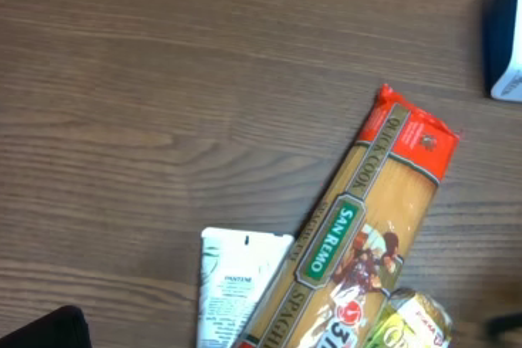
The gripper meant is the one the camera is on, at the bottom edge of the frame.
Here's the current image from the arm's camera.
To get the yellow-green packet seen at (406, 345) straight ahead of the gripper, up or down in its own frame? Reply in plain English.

For pointing at the yellow-green packet seen at (406, 345), the required vertical shift in the gripper's own frame is down.

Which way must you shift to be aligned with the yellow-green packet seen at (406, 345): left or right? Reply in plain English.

From the hand's current position, the yellow-green packet seen at (406, 345) is to the right.

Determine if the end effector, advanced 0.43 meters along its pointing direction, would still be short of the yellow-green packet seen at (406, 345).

no

